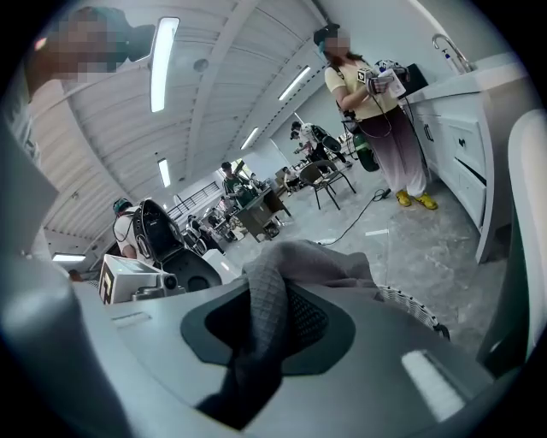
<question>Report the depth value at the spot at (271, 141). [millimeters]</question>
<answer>4403 mm, roughly.</answer>
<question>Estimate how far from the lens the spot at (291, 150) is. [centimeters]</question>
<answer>456.0 cm, roughly.</answer>
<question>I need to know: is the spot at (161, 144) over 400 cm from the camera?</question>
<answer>Nope</answer>
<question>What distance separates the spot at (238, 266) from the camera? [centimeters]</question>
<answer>Estimated at 215.9 cm.</answer>
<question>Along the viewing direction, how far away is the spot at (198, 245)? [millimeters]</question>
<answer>Its depth is about 3363 mm.</answer>
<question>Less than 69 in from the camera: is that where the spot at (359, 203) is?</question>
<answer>Yep</answer>
